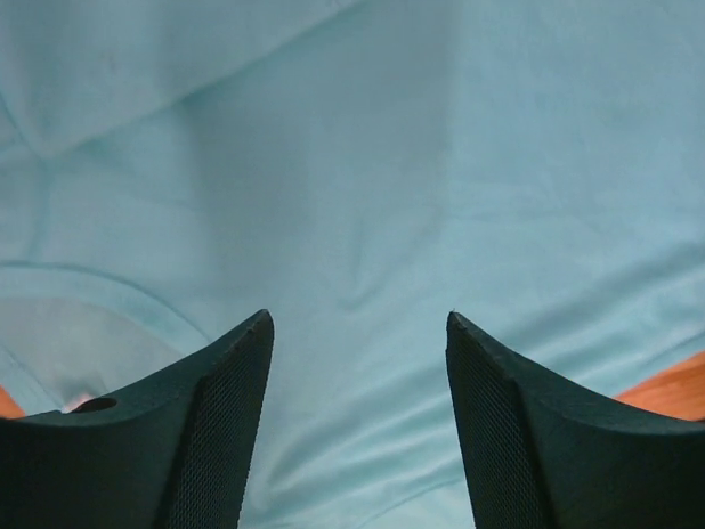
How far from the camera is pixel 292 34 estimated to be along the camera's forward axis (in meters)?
0.183

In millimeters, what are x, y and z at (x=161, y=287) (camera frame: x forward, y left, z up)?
(215, 93, -11)

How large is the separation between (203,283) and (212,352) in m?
0.120

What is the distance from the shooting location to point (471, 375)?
0.378 feet

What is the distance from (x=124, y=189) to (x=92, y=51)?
2.13 inches

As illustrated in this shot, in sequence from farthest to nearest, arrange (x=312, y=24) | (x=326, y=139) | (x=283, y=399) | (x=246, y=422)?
(x=283, y=399) > (x=326, y=139) > (x=312, y=24) > (x=246, y=422)

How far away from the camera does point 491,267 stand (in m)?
0.258

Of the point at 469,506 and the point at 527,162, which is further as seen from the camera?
the point at 469,506

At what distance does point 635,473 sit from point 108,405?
0.078 metres

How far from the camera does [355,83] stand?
0.197m

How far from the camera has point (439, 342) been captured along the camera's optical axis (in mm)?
273

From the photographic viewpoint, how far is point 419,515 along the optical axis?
1.128ft

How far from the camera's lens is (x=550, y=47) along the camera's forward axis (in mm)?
211

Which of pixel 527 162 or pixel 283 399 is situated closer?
pixel 527 162

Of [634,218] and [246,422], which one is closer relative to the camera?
[246,422]

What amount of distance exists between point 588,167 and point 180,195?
215 mm

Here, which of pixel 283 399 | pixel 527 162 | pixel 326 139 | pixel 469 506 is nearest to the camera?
pixel 326 139

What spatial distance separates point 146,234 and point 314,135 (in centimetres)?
8.9

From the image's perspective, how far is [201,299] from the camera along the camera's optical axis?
0.731 feet

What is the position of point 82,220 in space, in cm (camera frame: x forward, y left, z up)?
(19.3, 11.8, 1.9)

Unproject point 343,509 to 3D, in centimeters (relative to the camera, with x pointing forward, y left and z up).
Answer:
(31.9, 0.7, -17.6)

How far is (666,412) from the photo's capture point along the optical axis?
1.214 ft

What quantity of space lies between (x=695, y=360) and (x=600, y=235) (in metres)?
0.175
